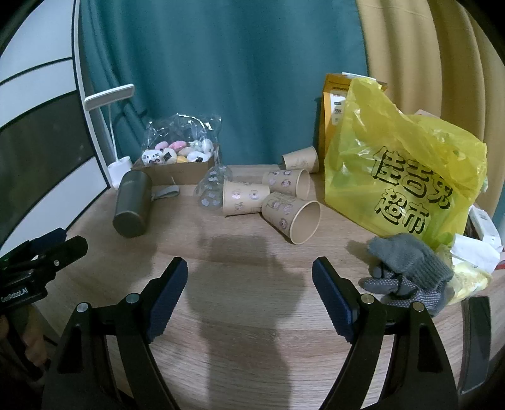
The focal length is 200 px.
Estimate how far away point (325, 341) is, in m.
0.172
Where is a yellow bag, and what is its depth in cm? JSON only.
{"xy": [398, 172], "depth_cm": 25.3}
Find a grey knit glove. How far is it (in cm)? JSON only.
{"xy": [411, 273], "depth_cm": 17.3}
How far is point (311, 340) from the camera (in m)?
0.176
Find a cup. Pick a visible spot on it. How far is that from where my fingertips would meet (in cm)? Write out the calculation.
Where the fingertips would meet: pixel (251, 260), depth ≈ 12.9 cm
Cup: pixel (305, 218), depth ≈ 32.3 cm
Ahead = object depth - fingertip depth = 32.3 - 12.9 = 19.4 cm
Right of the fingertips ≈ 9.5 cm
Down from the fingertips ≈ -1.7 cm
Distance = √(ahead² + right² + down²) = √(19.4² + 9.5² + (-1.7)²) = 21.7 cm
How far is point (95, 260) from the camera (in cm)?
29.5
